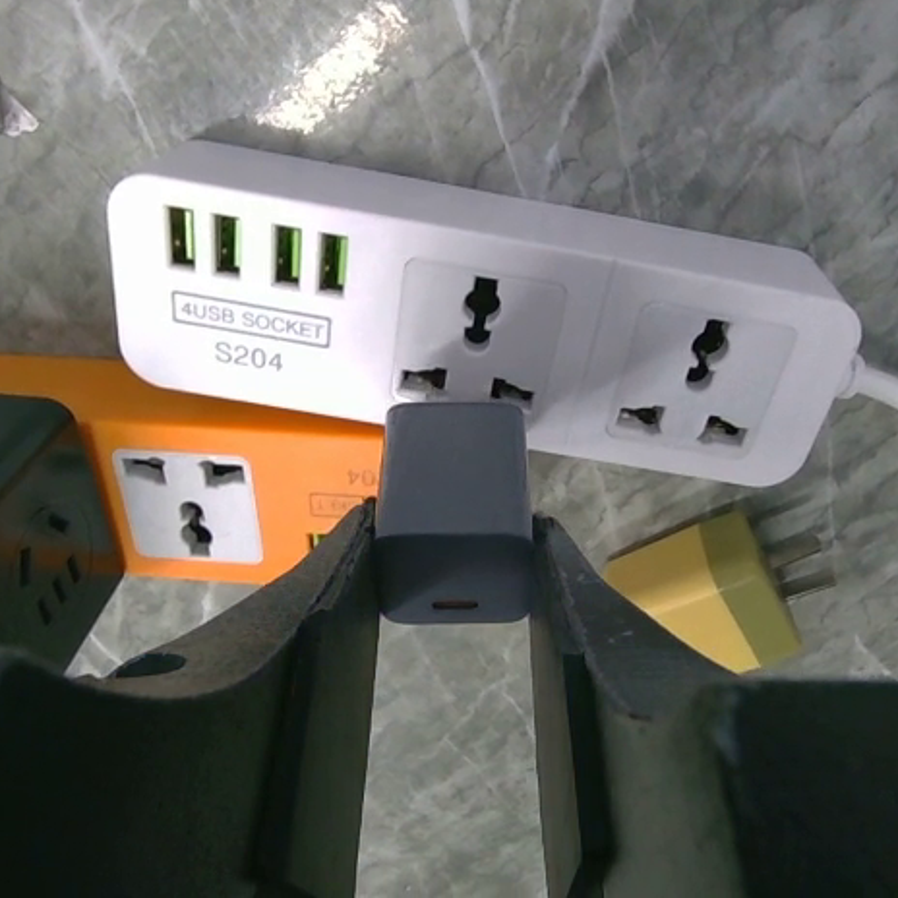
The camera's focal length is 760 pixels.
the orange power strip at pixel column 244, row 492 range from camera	0.186 meters.
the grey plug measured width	0.027 meters.
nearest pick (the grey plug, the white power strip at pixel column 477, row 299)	The grey plug.
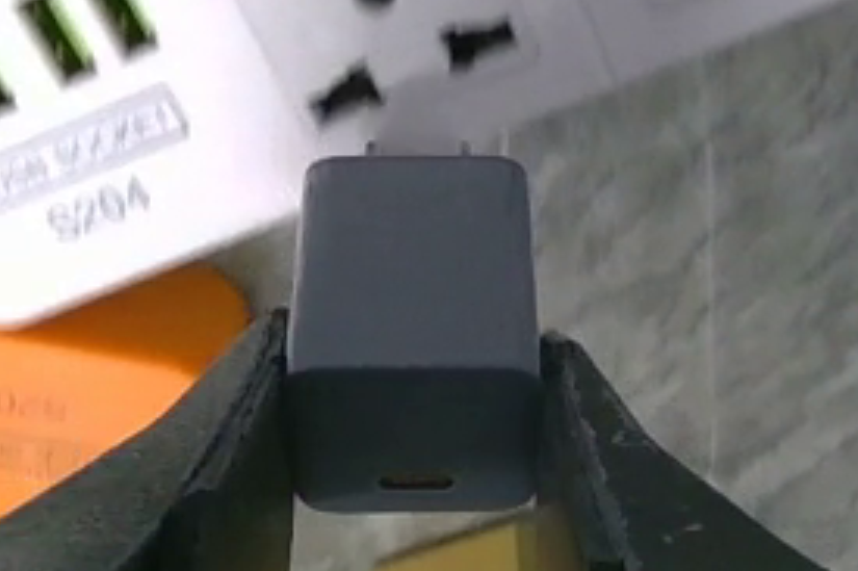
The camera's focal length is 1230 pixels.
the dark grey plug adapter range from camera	0.133 meters.
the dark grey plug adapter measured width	0.027 meters.
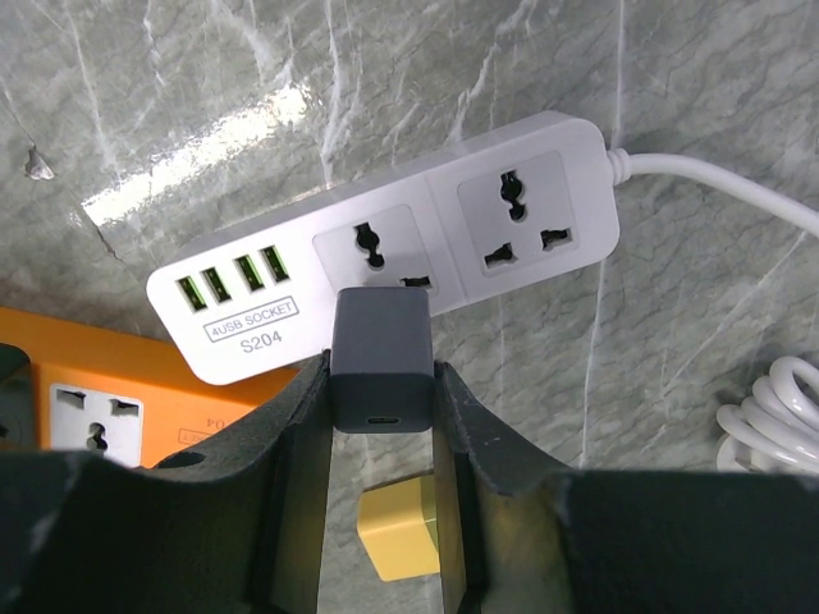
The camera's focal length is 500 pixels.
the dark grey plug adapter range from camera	0.129 meters.
